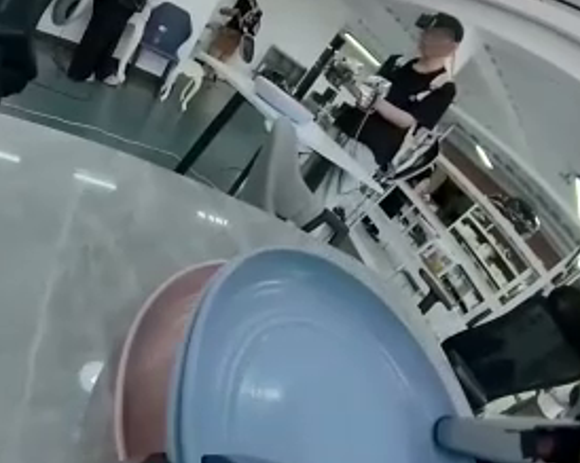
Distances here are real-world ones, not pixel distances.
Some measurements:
I'd like to know the distance between the point at (94, 66) and the point at (92, 362). Answer: 2808 millimetres.
Who's closer to the camera, the point at (20, 184) or the pink plate? (Use 'unknown' if it's out of view.) Answer: The pink plate.
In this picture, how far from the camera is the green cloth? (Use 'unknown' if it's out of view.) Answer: unknown
